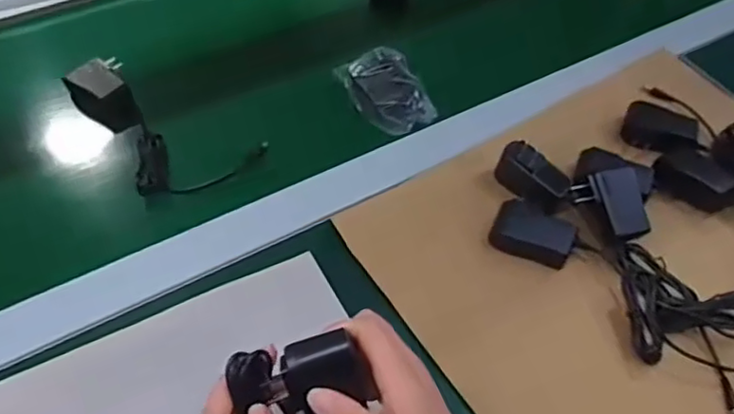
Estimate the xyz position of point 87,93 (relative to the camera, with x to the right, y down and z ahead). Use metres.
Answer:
(-0.297, -0.121, 0.673)

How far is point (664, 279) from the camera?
563mm

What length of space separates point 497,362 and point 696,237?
26.0 centimetres

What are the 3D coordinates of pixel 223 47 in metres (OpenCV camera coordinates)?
(-0.184, -0.203, 0.808)

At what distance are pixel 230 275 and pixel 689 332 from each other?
0.405 meters

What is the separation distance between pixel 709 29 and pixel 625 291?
0.907 metres

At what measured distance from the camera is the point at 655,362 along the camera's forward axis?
0.528m

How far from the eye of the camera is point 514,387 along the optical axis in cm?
51.2

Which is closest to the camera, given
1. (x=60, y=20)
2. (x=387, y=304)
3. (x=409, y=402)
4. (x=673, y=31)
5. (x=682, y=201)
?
(x=409, y=402)

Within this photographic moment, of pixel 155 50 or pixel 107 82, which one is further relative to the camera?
pixel 155 50

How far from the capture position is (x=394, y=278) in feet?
1.853

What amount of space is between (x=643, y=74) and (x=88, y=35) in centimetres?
67.3

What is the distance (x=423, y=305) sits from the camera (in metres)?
0.551

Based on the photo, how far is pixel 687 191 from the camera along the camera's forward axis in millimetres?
630

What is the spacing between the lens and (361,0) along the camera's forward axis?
91.1 cm

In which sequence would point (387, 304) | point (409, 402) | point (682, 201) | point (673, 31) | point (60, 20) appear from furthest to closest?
point (673, 31) → point (60, 20) → point (682, 201) → point (387, 304) → point (409, 402)

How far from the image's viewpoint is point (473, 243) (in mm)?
585

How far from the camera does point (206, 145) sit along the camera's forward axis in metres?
0.822

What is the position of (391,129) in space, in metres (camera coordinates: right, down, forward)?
(0.026, -0.084, 0.683)

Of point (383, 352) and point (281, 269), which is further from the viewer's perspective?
point (281, 269)

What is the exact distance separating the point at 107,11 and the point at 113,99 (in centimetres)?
18.0

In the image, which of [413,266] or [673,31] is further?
[673,31]

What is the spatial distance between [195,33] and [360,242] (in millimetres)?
401
